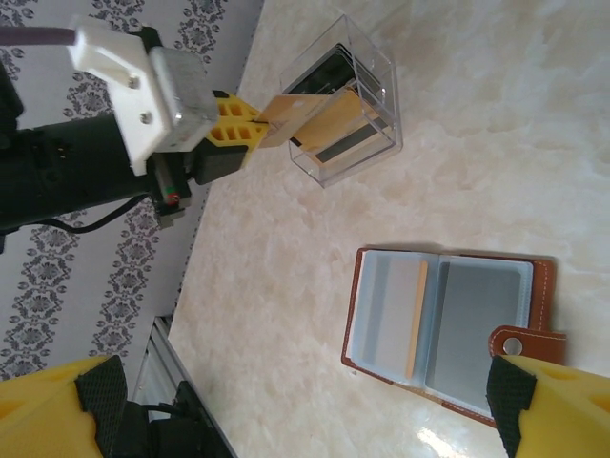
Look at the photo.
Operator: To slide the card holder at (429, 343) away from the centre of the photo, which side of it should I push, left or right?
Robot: left
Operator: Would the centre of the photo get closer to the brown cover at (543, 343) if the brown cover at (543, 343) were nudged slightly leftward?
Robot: yes
